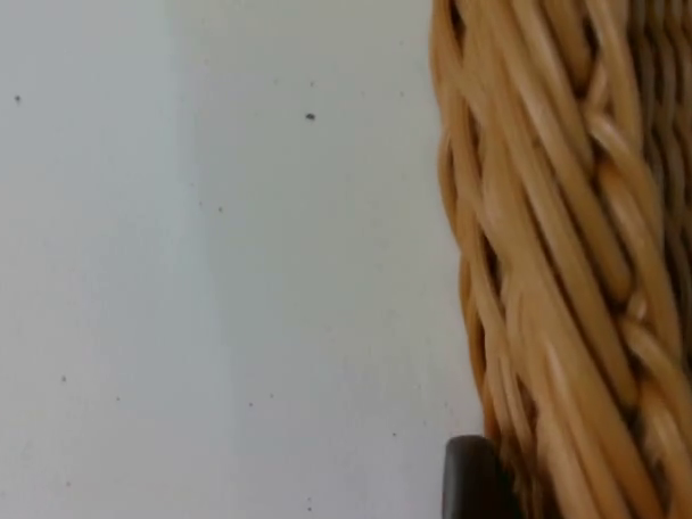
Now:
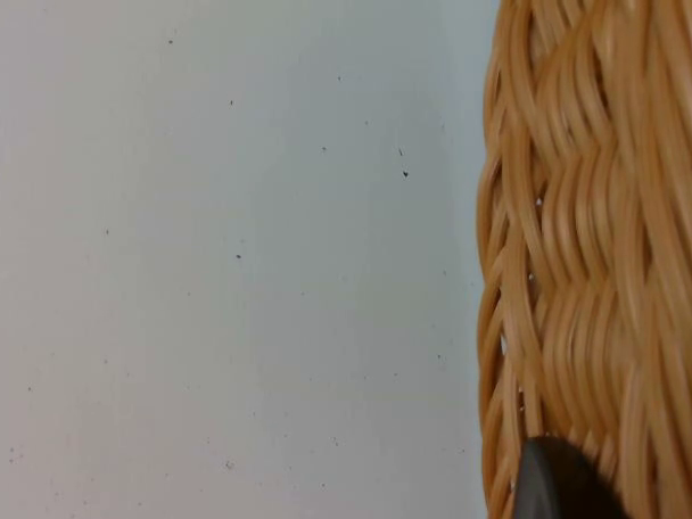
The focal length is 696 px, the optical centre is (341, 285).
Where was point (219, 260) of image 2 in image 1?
[281, 128]
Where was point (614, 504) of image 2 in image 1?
on the gripper
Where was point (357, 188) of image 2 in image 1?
out of view
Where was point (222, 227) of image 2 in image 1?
[277, 57]
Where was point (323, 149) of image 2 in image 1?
out of view
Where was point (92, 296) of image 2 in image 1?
[20, 242]
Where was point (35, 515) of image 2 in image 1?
out of view
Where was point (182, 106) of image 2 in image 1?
out of view
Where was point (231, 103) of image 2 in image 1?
out of view
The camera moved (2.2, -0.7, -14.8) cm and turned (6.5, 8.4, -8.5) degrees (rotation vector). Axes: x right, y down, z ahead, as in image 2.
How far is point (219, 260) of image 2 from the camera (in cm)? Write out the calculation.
Match in image 1: (281, 128)
Lens distortion: small
With the camera's turn undone = (281, 128) rotated by (-6.5, -8.4, 8.5) degrees = (197, 192)
Parallax in y = 192 − 260 = -68 px
Pixels from centre = 192 − 285 = -93 px
Depth = (focal length × move down − pixels from centre × move ahead) / parallax = (696 × (-0.7) − (-93) × (-14.8)) / (-68) = (-487.2 − 1376.4) / (-68) = -1863.6 / (-68) = 27.4 cm
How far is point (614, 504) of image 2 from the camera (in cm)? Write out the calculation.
Match in image 1: it moves with the camera, so can't triangulate
Depth ≈ 9.0 cm
